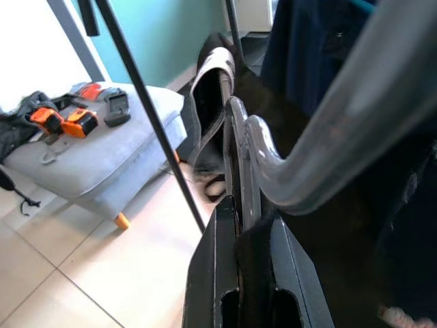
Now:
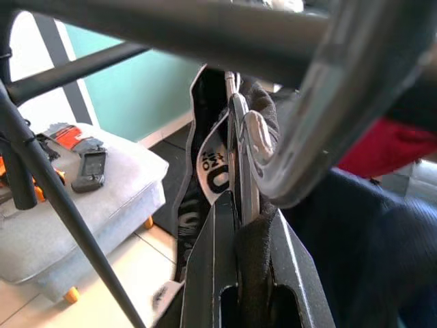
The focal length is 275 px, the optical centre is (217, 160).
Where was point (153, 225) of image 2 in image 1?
[180, 161]
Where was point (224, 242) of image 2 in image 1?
on the gripper
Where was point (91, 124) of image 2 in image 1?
[104, 80]
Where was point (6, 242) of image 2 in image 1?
[63, 168]
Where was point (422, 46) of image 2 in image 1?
on the gripper
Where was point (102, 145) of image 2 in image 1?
[121, 89]
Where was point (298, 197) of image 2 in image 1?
on the gripper
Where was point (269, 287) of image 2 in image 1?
on the gripper
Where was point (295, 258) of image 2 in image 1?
on the gripper
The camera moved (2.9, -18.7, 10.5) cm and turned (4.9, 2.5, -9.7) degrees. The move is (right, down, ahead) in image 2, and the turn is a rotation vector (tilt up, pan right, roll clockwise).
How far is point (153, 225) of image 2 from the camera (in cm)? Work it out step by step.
In image 1: (180, 161)
Lens distortion: small
Corrected for the turn = (180, 161) rotated by (-4.9, -2.5, 9.7) degrees = (166, 177)
Shift in y = 177 − 225 = -48 px
Pixels from centre = 177 − 160 = 17 px
Depth = (focal length × move down − pixels from centre × move ahead) ÷ shift = (275 × (-18.7) − 17 × 10.5) ÷ (-48) = (-5142.5 − 178.5) ÷ (-48) = -5321 ÷ (-48) = 110.9 cm
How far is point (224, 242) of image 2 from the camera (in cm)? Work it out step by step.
In image 1: it moves with the camera, so can't triangulate
Depth ≈ 7.2 cm
